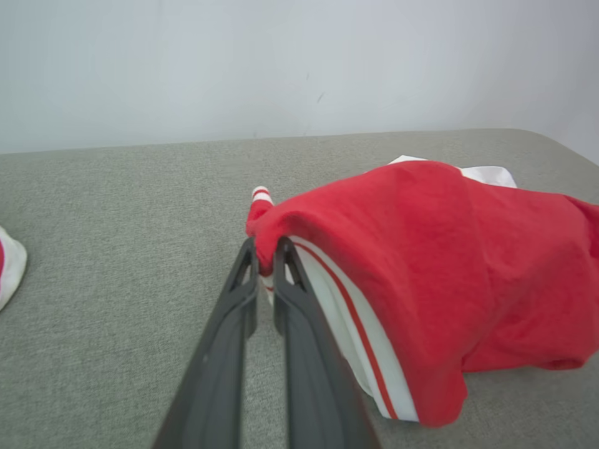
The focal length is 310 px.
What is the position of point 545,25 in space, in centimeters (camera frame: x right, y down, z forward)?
(50.1, -40.6, 64.3)

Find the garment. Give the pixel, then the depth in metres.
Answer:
(456, 262), 0.158 metres

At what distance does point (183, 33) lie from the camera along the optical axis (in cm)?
39.4

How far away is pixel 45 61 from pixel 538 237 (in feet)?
1.779

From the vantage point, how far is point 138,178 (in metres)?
0.278

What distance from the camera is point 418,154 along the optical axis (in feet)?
1.445

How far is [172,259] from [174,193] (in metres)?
0.081

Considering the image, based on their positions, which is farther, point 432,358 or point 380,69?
point 380,69

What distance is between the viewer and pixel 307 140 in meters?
0.418

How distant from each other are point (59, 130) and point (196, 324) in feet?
1.357

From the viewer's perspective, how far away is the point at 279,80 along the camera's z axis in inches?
19.48

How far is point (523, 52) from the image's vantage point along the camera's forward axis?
66.8cm

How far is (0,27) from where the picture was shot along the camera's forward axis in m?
0.303

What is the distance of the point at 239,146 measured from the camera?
1.205ft

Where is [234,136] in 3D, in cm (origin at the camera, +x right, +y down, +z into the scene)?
(-11.6, -15.7, 52.6)

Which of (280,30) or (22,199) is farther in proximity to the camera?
(280,30)

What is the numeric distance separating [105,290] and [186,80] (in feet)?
1.194

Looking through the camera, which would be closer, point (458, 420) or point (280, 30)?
point (458, 420)
